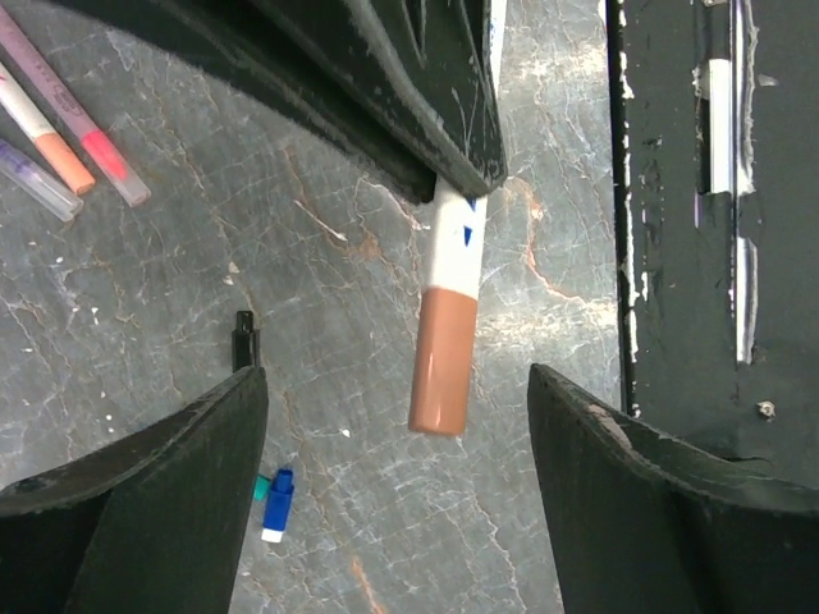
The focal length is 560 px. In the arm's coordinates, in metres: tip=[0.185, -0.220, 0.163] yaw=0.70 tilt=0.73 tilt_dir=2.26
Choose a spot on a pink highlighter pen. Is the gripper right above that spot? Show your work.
Pink highlighter pen: at (12, 39)
Spot straight below the gripper: (395, 377)
Error right in the image: about -0.184 m
Error up in the image: about 0.131 m
Image right, in the arm's axes = (cos(yaw), sin(yaw)) = (cos(0.70), sin(0.70)) = (0.765, 0.644)
Image up, in the arm's axes = (-sin(yaw), cos(yaw)) = (-0.644, 0.765)
Move = error right * image right + error up * image up = -0.184 * (0.765, 0.644) + 0.131 * (-0.644, 0.765) = (-0.225, -0.018) m
Goal = tip + move = (0.185, -0.220) + (-0.225, -0.018) = (-0.040, -0.238) m
Distance to move = sqrt((-0.225)^2 + (-0.018)^2) = 0.226 m
Lined up (within 0.02 m)? 0.226 >= 0.02, so no
